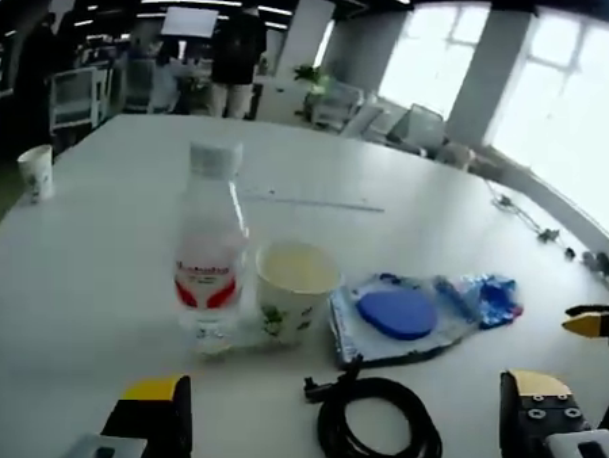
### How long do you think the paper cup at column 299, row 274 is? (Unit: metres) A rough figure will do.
Approximately 0.09 meters.

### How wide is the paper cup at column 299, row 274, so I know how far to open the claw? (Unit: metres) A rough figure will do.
Approximately 0.06 meters.

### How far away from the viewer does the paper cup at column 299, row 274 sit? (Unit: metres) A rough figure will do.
Approximately 0.27 meters.

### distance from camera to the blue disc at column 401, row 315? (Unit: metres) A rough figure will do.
Approximately 0.33 meters.

